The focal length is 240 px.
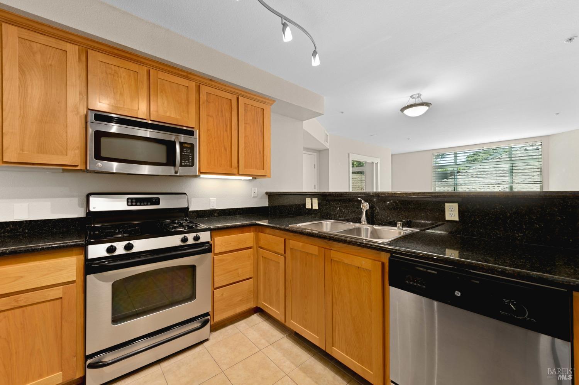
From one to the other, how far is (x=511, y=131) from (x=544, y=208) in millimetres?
5600

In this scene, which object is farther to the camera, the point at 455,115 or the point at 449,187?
the point at 449,187

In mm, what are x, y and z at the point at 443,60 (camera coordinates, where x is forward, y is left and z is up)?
(2477, -1614, 1387)

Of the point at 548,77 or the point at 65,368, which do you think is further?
the point at 548,77

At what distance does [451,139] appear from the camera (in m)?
5.97

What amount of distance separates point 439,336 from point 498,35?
2540mm

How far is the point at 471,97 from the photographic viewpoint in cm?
343

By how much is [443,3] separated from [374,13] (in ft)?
1.56

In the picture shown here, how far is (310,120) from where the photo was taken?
4254mm

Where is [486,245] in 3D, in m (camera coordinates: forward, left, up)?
(1.27, -1.06, -0.29)

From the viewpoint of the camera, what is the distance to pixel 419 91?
10.6 feet

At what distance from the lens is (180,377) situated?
158 cm

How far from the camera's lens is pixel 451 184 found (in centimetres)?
712

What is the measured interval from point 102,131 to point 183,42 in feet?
3.46

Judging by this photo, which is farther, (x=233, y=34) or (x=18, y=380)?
(x=233, y=34)

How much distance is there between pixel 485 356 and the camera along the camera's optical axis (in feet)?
3.24

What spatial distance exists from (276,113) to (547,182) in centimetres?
693

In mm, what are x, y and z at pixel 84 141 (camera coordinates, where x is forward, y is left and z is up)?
(1664, 1444, 358)

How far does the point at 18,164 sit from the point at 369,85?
132 inches

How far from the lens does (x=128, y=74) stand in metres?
1.83

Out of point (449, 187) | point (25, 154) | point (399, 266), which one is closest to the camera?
point (399, 266)

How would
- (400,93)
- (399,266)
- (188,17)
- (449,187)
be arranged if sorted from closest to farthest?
(399,266) → (188,17) → (400,93) → (449,187)

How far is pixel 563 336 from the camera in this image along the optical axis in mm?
831
